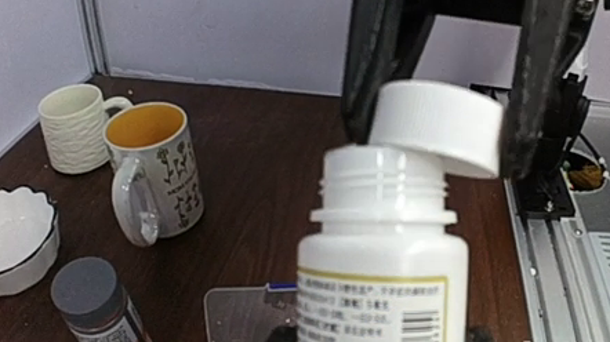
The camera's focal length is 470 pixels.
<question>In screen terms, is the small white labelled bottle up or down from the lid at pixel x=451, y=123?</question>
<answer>Down.</answer>
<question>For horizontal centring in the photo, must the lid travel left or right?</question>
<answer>Left.</answer>
